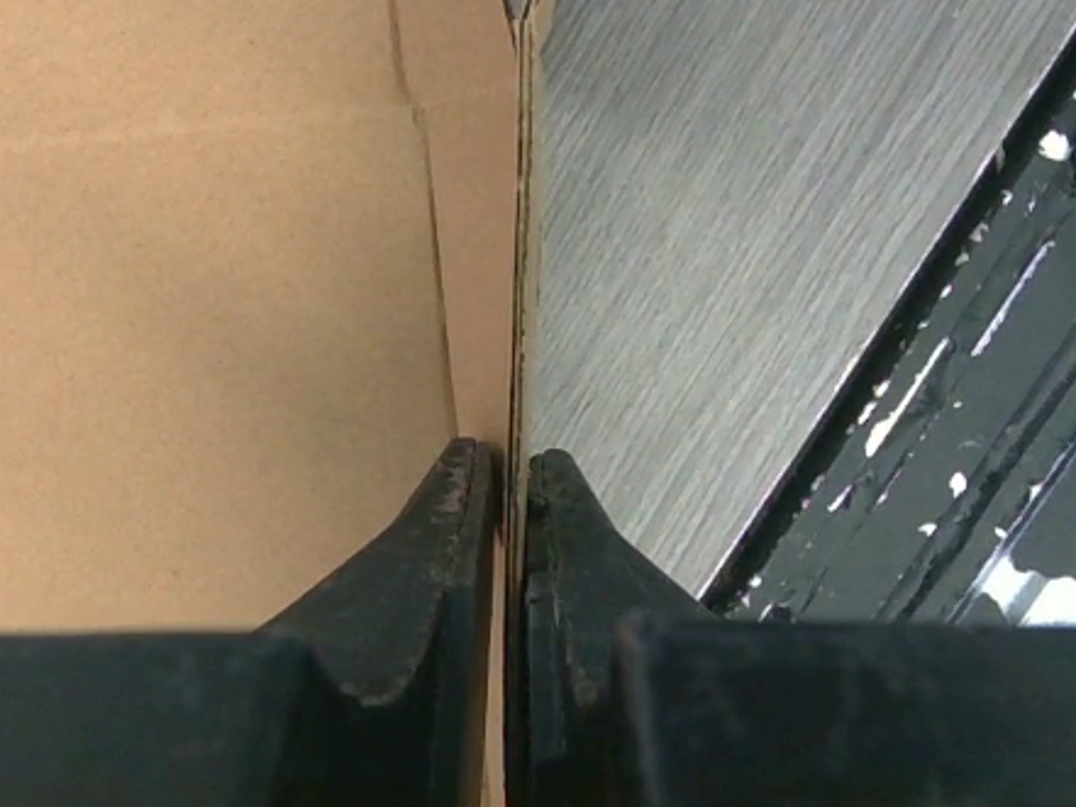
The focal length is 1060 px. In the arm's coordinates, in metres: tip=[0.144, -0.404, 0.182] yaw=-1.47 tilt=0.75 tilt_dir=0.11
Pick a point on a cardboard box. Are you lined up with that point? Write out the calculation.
Cardboard box: at (135, 171)
Spot straight below the gripper: (518, 328)
Gap right in the image ≈ -0.055 m
Gap up in the image ≈ 0.042 m
Image right, in the arm's axes = (cos(yaw), sin(yaw)) = (cos(-1.47), sin(-1.47)) = (0.101, -0.995)
Image up, in the arm's axes = (-sin(yaw), cos(yaw)) = (0.995, 0.101)
Move = gap right × image right + gap up × image up = -0.055 × (0.101, -0.995) + 0.042 × (0.995, 0.101) = (0.036, 0.059) m
Target = tip + move = (0.144, -0.404) + (0.036, 0.059) = (0.180, -0.345) m
Length of the move = √(0.036² + 0.059²) = 0.069 m
Lined up (within 0.02 m)? 0.069 ≥ 0.02, so no
